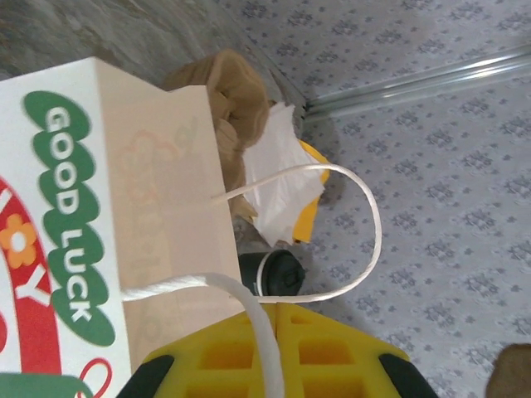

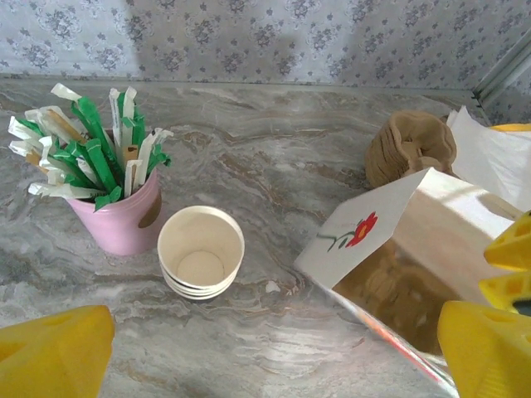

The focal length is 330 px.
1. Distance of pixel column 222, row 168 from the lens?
57.1 centimeters
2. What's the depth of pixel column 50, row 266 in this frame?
44.4 centimeters
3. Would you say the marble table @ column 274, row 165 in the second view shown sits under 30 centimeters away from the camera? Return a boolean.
false
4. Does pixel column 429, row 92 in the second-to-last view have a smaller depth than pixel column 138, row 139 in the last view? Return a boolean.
false
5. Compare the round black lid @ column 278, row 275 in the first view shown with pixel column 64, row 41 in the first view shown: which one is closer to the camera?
pixel column 64, row 41 in the first view shown
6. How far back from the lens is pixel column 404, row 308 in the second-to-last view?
61.0 centimeters
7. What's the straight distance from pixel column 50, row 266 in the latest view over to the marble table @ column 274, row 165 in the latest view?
37.7 centimeters
